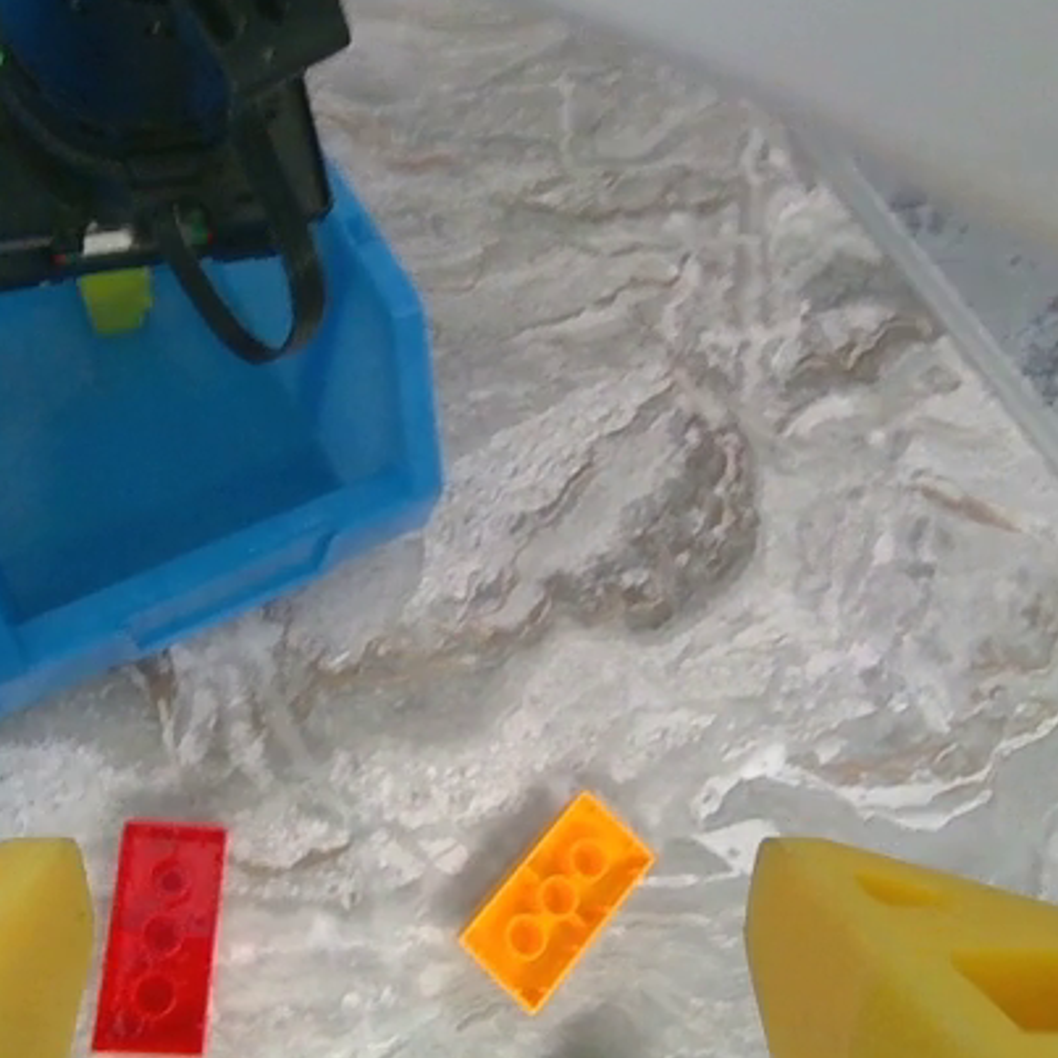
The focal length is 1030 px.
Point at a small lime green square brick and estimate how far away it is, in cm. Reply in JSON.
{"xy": [114, 295], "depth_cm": 38.5}
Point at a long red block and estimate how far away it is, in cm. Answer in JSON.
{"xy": [166, 907], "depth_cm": 30.5}
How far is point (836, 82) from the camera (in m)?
0.085
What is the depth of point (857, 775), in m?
0.381
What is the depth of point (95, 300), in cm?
38.5
